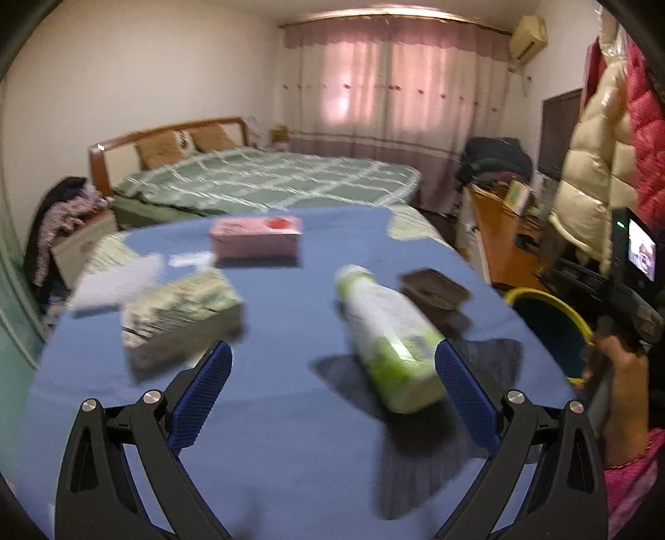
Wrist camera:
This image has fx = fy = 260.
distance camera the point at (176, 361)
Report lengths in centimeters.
19.4 centimeters.

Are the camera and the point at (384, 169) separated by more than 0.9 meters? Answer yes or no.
yes

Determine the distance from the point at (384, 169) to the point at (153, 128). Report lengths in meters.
2.153 meters

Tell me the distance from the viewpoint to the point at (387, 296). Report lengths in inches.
That's 8.3 inches.

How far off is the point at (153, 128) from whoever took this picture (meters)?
About 1.672 meters from the camera.

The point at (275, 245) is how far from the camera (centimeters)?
It's roughly 33.7 centimeters from the lens.

